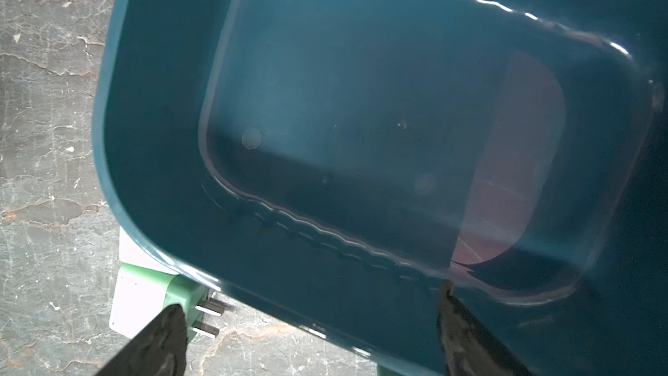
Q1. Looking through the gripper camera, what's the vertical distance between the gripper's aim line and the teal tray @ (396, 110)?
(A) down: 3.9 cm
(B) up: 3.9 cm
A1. B

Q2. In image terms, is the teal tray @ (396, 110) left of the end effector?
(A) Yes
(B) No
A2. B

